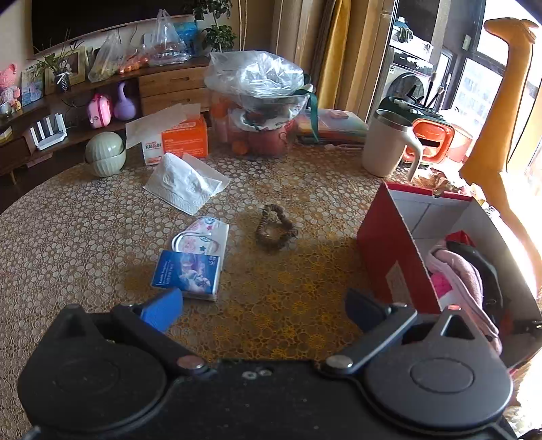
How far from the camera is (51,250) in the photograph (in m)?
0.298

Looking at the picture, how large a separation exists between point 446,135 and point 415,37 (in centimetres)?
158.3

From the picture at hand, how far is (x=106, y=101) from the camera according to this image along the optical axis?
1.172 metres

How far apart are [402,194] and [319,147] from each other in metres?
0.310

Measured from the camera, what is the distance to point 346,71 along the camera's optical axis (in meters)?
1.396

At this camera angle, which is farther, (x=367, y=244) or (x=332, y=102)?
(x=332, y=102)

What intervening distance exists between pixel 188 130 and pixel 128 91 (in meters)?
1.247

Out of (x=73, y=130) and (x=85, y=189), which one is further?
(x=73, y=130)

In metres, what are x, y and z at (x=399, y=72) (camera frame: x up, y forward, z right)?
(1.179, 1.424, 0.997)

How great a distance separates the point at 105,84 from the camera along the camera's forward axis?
1.052 metres

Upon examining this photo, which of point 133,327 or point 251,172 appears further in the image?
point 251,172

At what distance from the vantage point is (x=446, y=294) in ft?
0.736

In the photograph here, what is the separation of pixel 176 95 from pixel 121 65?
0.431 m

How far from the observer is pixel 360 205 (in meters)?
0.434

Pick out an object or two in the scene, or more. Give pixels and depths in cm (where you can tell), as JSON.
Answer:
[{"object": "lace-patterned table", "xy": [85, 237]}, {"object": "printed face mask", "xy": [203, 235], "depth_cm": 34.9}, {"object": "red cardboard box", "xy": [386, 250], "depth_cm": 27.9}, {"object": "brown ruffled hair tie", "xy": [275, 227]}, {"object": "glossy blue tissue pack", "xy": [188, 275], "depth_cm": 27.3}]

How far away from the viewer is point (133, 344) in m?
0.070

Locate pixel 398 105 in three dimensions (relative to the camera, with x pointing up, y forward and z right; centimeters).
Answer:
(30.1, 49.5, 32.0)

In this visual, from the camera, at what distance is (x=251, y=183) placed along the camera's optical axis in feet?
1.463
